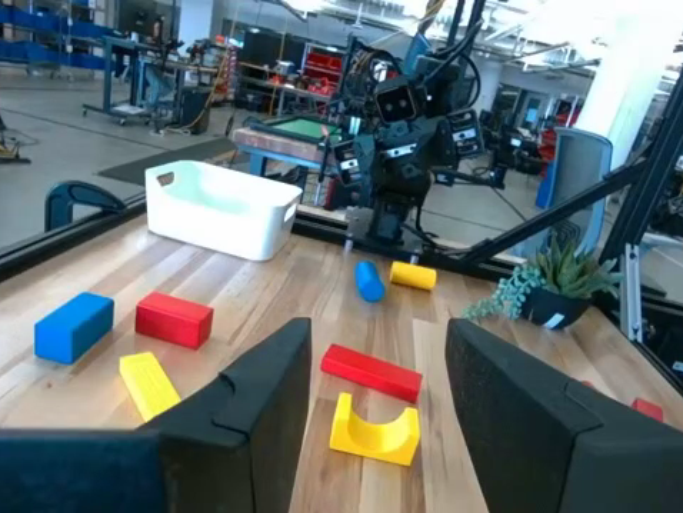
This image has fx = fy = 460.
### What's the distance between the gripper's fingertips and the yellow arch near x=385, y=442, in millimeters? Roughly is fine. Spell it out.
Two hundred sixty-one millimetres

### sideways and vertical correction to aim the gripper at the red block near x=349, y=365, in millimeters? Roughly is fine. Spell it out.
Seven millimetres to the left, one hundred seventy-five millimetres down

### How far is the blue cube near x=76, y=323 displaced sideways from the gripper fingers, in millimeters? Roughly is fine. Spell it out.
Two hundred twenty-one millimetres to the left

